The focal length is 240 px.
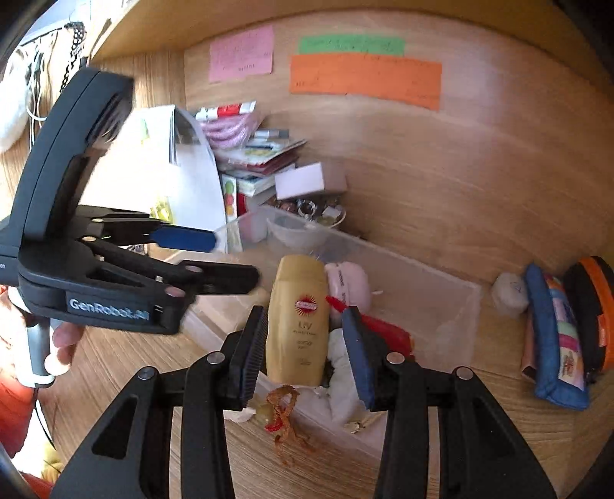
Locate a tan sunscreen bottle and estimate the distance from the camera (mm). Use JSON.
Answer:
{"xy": [298, 323], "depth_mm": 164}

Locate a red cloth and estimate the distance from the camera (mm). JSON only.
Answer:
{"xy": [388, 330], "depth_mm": 147}

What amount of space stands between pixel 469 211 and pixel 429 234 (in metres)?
0.07

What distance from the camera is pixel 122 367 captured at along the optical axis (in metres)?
0.18

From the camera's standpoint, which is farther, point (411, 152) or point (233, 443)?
point (411, 152)

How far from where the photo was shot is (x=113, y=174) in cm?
30.8

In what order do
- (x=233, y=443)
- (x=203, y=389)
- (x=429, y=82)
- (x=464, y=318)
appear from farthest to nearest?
(x=429, y=82)
(x=464, y=318)
(x=233, y=443)
(x=203, y=389)

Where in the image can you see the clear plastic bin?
(457, 303)

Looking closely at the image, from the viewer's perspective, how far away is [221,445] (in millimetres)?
43

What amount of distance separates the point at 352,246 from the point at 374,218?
0.12m

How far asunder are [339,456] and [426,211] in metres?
0.30

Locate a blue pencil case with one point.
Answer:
[553,334]

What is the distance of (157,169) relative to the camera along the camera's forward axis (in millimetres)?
320

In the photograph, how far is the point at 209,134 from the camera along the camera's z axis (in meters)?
0.28

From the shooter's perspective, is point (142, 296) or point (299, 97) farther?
point (299, 97)

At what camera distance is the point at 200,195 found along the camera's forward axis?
0.31 m

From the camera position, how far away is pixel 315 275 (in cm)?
19.0

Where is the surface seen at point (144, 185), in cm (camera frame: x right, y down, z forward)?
(-26.1, -11.6, 31.3)

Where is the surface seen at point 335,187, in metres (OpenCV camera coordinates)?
(0.042, -0.089, 0.298)

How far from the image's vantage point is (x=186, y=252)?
0.708 ft

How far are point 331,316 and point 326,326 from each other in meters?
0.01
